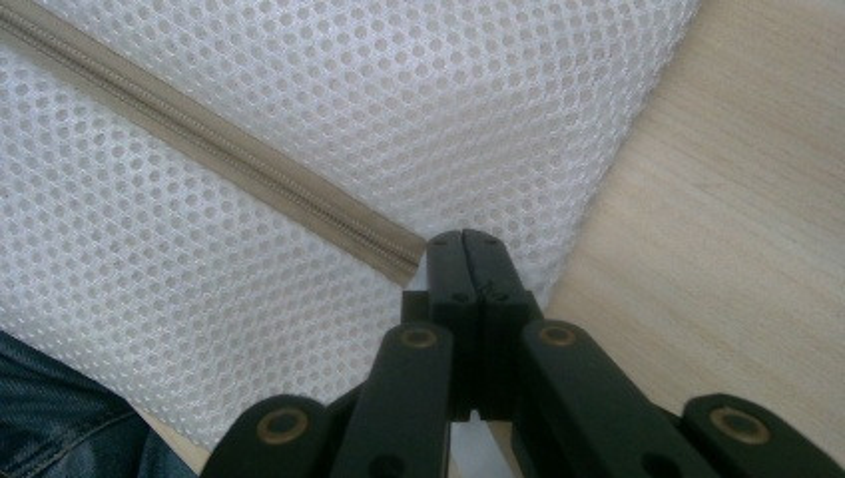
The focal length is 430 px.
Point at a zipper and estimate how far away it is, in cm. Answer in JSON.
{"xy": [230, 150], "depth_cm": 12.4}
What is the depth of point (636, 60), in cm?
10.9
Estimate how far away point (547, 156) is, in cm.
11.4
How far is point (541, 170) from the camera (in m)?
0.115
